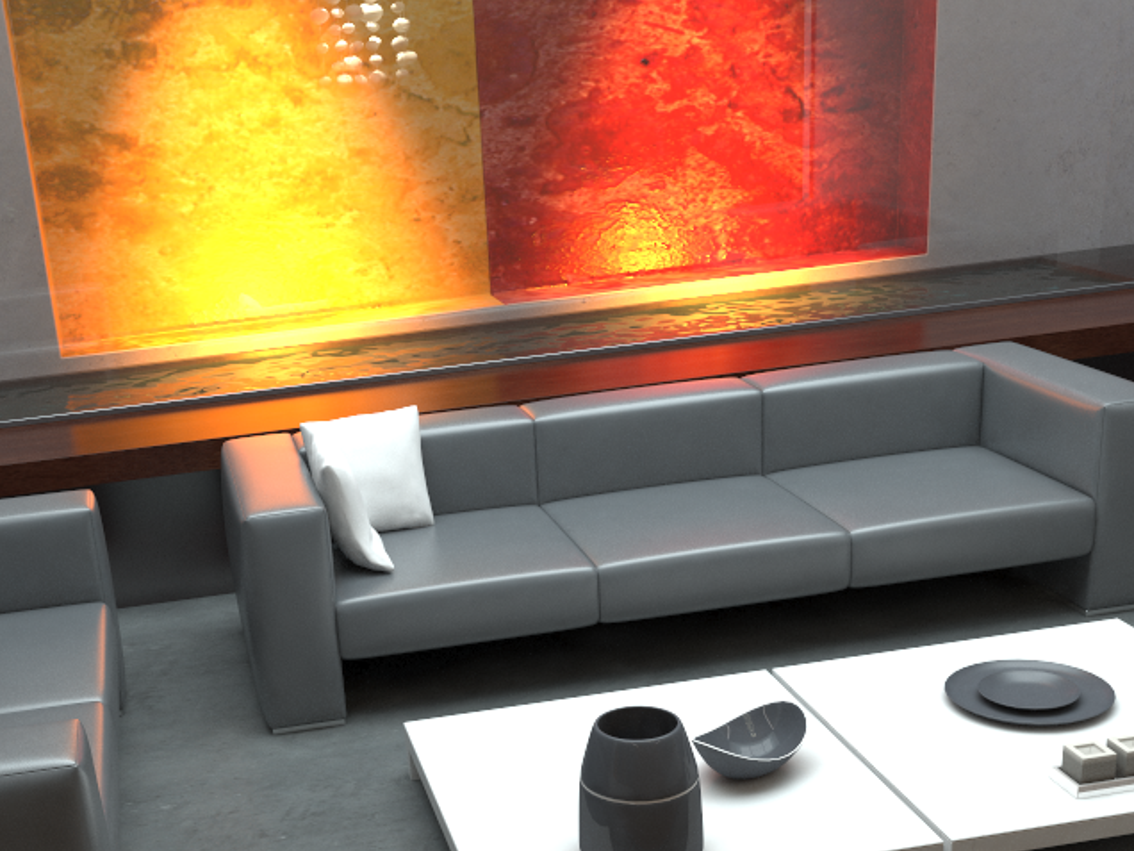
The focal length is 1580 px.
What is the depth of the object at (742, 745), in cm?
372.3
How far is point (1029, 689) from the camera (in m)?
3.942
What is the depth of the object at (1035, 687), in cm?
395.5
